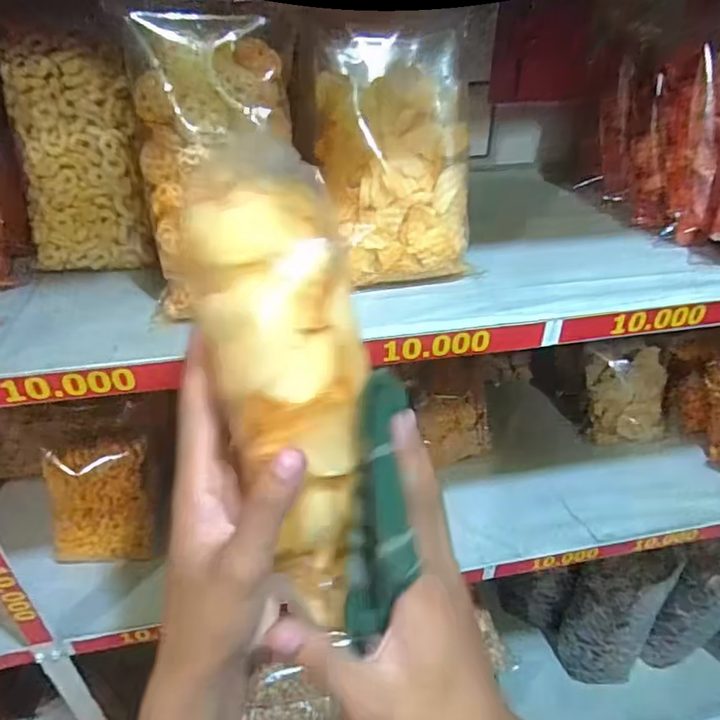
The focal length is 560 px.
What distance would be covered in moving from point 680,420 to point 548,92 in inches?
21.22

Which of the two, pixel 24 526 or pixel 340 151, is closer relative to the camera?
pixel 340 151

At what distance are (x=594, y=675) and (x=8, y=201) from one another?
1.350m

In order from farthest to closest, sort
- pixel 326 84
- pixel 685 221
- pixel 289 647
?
pixel 685 221 > pixel 326 84 > pixel 289 647

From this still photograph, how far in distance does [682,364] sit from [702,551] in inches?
16.00

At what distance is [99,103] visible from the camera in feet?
1.621

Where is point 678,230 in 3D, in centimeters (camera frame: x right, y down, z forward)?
(35.1, -14.3, 61.6)

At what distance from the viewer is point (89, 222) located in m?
0.524

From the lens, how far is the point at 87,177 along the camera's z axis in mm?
510

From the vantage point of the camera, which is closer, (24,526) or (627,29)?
(627,29)

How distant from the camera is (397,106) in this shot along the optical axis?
485mm

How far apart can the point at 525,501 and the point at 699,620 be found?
0.669 m

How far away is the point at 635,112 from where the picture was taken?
65.7 cm

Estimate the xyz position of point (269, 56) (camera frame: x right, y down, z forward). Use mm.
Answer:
(-70, -235, 434)

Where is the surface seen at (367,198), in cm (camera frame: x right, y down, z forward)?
(0.6, -14.1, 49.0)

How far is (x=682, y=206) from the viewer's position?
0.606 metres

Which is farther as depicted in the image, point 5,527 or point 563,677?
point 563,677

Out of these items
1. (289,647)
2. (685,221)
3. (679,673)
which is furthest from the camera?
(679,673)

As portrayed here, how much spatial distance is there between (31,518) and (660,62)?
985 millimetres

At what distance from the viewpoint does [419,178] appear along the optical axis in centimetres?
49.0

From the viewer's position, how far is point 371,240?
1.638 feet

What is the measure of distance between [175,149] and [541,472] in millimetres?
678

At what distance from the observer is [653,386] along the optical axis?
844 millimetres
